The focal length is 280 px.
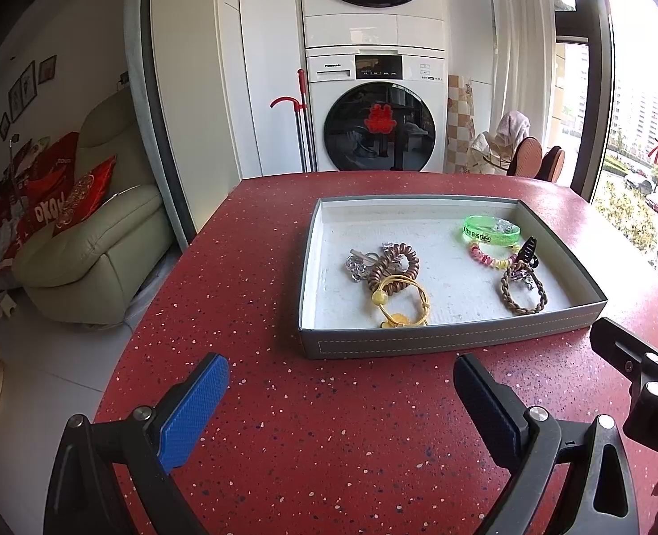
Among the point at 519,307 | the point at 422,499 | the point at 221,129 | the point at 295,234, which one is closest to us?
the point at 422,499

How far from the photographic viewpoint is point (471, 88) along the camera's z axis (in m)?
1.012

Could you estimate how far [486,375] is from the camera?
0.084 meters

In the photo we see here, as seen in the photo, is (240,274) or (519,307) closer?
(519,307)

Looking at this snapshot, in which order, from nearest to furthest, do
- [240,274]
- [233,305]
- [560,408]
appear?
1. [560,408]
2. [233,305]
3. [240,274]

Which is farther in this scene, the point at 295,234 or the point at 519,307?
the point at 295,234

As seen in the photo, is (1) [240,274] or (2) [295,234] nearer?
(1) [240,274]

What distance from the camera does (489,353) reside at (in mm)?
187

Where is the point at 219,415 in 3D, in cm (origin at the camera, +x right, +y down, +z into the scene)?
(-8.2, 10.8, 17.0)

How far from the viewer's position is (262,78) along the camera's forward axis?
3.176ft

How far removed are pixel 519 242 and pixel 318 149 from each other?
104.5cm

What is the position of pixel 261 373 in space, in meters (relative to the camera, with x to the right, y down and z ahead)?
(-0.053, 0.082, 0.198)

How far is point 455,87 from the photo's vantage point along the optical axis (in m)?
0.986

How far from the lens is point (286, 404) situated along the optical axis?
0.578 feet

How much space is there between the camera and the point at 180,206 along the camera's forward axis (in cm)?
101.0

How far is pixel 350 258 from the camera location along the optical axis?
283 mm

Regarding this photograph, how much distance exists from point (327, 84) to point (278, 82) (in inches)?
8.48

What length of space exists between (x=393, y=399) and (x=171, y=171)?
3.615 ft

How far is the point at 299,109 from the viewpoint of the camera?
0.865 m

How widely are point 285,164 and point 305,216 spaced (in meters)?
0.948

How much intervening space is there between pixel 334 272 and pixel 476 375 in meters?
0.204

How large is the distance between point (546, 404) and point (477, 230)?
0.202 m

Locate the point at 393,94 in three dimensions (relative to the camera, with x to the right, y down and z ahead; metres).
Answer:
(0.265, -0.733, 0.979)
